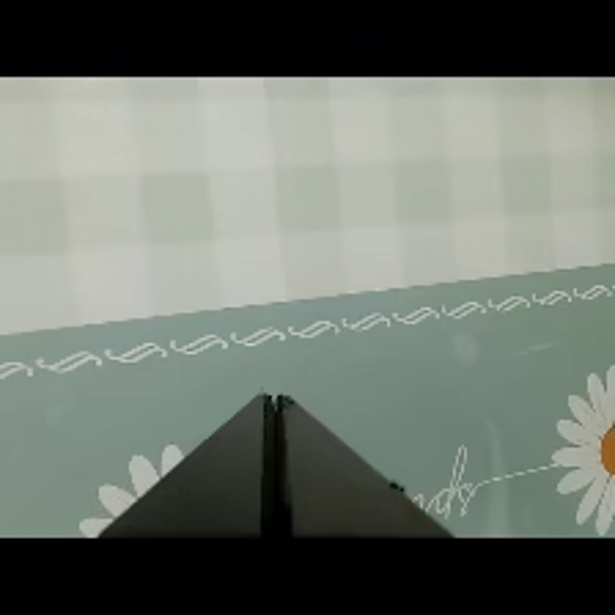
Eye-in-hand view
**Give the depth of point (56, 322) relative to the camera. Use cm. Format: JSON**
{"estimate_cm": 34.4}

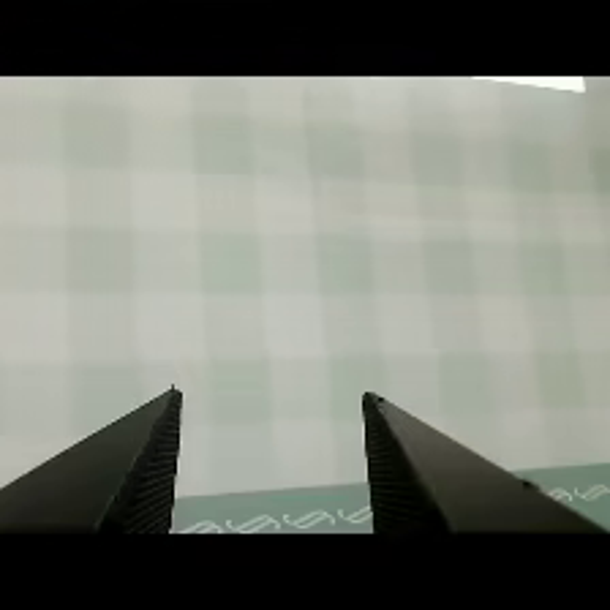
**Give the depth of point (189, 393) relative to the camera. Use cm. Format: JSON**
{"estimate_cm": 38.6}

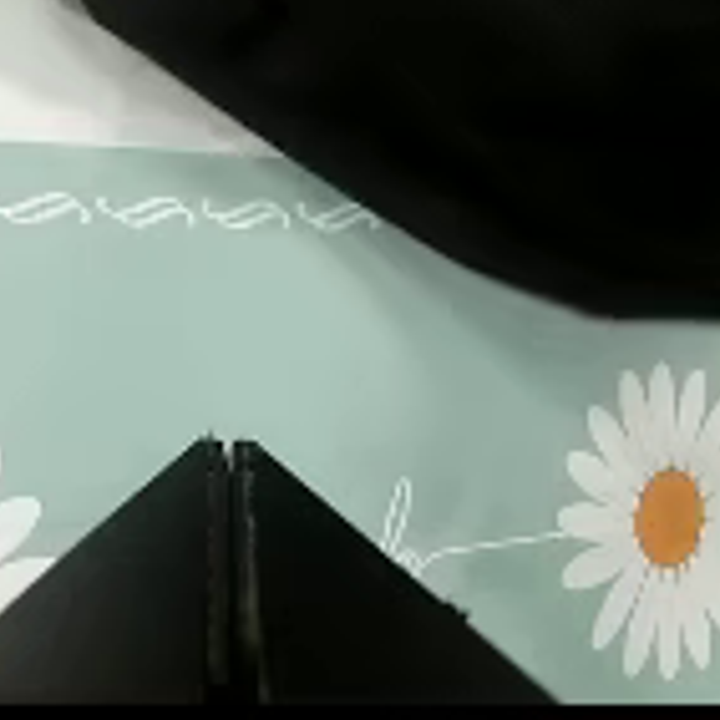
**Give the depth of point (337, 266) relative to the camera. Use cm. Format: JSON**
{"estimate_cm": 40.0}

